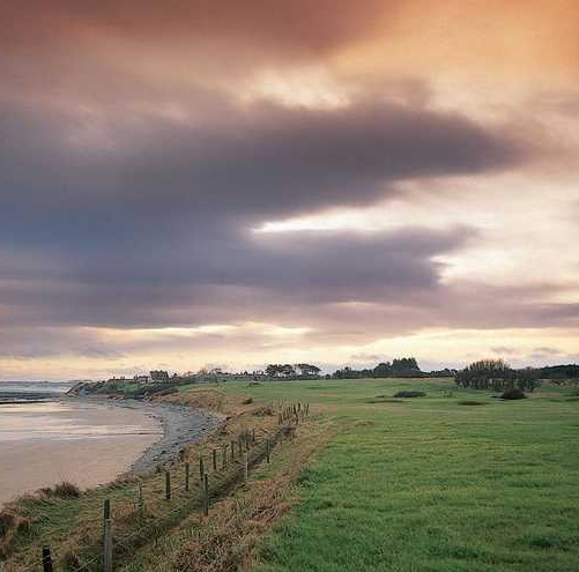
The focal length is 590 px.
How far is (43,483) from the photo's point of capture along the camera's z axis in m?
42.6

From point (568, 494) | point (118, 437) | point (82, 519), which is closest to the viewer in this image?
point (568, 494)

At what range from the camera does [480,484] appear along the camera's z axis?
82.0ft

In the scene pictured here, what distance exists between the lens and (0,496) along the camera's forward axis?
126ft

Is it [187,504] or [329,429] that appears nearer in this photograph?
[187,504]

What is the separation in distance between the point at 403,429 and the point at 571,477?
73.5ft

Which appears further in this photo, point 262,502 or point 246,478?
point 246,478

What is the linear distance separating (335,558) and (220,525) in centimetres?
843

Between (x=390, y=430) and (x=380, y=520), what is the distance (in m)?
28.1

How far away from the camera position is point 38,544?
2634 centimetres

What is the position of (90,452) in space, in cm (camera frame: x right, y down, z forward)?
(-2053, 1718, 6055)

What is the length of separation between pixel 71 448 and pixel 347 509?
49.8m

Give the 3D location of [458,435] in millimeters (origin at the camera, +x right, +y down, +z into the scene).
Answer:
(11822, 10482, 42448)

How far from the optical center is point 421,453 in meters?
33.9

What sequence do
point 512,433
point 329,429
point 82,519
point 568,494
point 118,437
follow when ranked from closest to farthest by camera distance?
point 568,494, point 82,519, point 512,433, point 329,429, point 118,437

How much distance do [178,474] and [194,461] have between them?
25.6ft

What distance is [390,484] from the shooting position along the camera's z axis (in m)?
25.8

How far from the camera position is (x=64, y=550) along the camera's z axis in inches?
948

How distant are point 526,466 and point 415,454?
21.1 feet

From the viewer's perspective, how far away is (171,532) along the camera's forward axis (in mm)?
27018

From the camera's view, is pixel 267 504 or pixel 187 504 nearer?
pixel 267 504

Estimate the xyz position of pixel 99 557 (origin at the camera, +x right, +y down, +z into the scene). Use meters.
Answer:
(-7.65, 10.94, 23.90)

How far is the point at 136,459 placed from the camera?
55.7 metres
